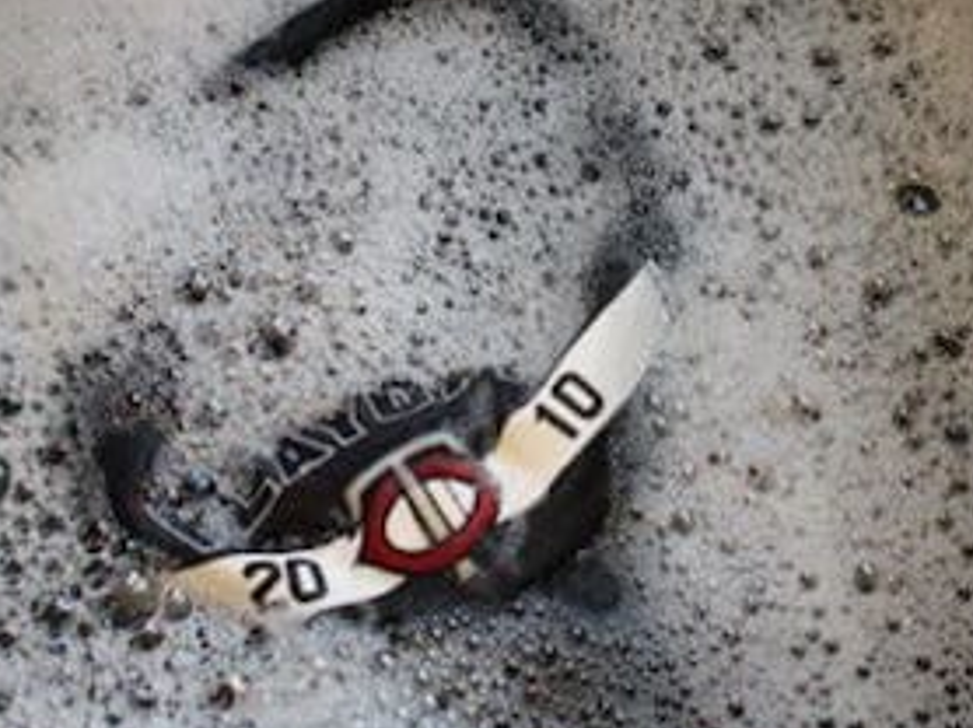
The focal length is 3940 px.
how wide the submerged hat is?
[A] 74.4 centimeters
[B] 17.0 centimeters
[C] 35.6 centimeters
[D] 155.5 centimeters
B
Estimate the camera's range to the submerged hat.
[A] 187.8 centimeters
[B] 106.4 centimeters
B
